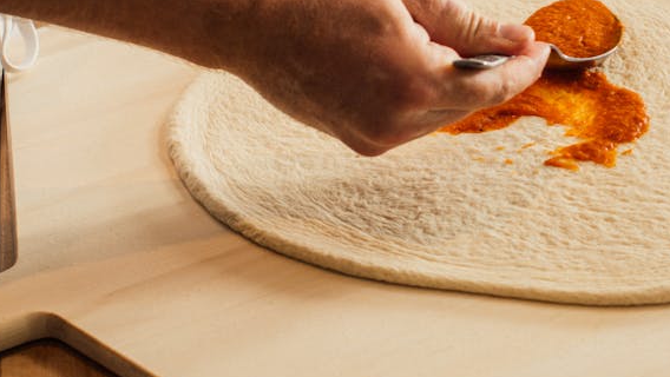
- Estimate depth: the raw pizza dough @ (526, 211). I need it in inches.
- It's 31.6 inches away.
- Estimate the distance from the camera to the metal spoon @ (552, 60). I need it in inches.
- Approximately 34.8 inches.
